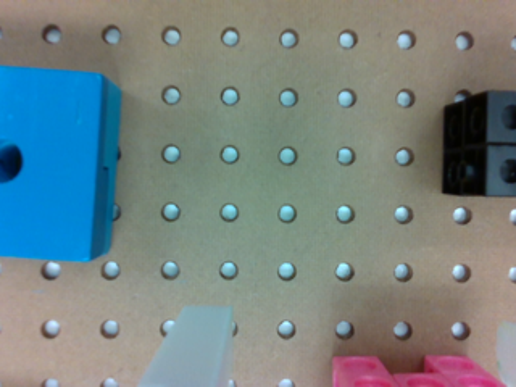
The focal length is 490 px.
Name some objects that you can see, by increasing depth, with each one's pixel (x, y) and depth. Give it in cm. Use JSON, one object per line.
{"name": "black cube block", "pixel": [479, 131], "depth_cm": 18.4}
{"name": "blue plastic block", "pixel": [58, 129], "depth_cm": 18.4}
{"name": "pink plastic block", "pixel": [460, 371], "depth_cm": 19.9}
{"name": "pink plastic block", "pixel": [349, 371], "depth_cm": 19.9}

